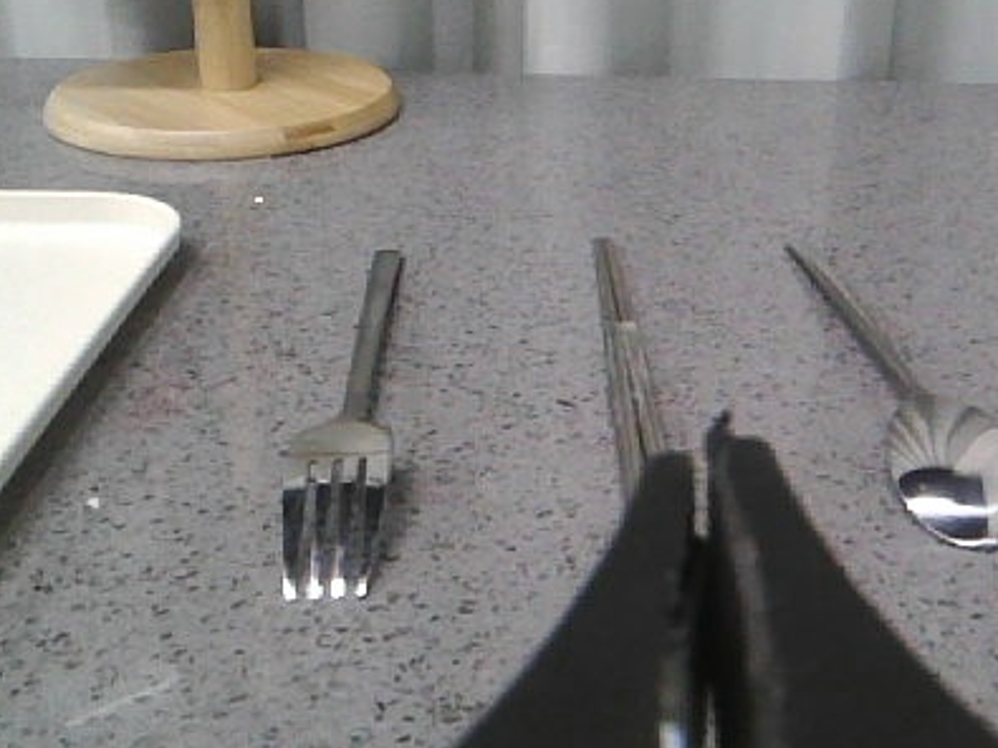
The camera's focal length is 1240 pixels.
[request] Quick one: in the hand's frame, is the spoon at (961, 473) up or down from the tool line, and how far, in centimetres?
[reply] 10.2 cm down
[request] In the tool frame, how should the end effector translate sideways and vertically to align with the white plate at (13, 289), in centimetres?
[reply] 21.5 cm to the left, 9.3 cm down
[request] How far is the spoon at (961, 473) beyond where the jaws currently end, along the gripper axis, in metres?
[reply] 0.169 m
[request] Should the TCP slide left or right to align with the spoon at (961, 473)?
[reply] right
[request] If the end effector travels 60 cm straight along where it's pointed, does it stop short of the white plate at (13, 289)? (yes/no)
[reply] no
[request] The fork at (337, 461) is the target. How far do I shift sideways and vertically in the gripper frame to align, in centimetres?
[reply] 8.7 cm to the left, 9.0 cm down
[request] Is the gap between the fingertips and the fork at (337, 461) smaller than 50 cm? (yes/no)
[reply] yes
